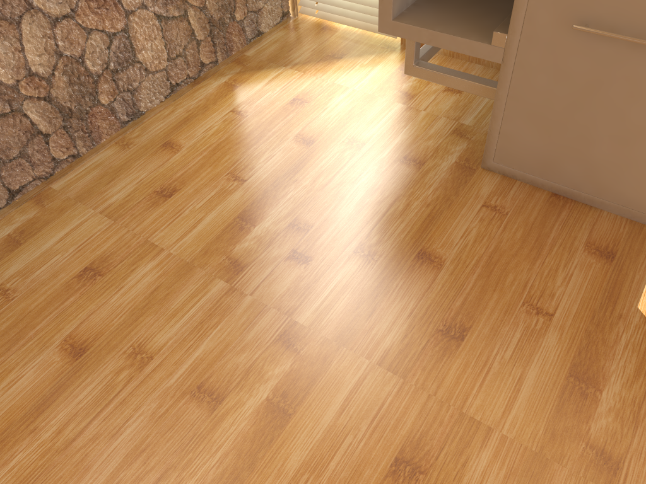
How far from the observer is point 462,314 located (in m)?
1.18

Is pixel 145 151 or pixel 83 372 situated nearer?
pixel 83 372

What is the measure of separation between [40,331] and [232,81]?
3.39ft

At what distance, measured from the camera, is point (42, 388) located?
3.63 ft

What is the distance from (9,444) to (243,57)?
4.68ft

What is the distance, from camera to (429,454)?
3.21 ft

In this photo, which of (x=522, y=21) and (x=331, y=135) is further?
(x=331, y=135)

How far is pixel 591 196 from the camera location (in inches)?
53.7

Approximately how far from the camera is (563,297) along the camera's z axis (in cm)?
120

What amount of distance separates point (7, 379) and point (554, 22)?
133cm

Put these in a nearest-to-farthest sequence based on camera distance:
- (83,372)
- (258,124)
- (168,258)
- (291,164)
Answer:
1. (83,372)
2. (168,258)
3. (291,164)
4. (258,124)

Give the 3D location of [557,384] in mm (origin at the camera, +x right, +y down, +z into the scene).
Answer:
(444, 270, 1061)

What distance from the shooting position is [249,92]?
1.81 m

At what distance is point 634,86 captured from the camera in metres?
1.15

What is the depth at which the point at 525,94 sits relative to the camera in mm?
1295

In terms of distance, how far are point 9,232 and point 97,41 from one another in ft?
1.81

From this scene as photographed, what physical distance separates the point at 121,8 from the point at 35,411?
1.05 meters

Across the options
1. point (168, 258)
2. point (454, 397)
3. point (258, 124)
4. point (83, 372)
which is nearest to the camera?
point (454, 397)

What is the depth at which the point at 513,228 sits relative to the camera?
1343 mm

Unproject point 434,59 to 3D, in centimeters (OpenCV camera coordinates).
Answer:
(38, -62, 190)

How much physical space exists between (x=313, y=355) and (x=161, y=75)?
1058mm

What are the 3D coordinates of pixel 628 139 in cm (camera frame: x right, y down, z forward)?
(67, -22, 122)

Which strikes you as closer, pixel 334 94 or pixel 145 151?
pixel 145 151
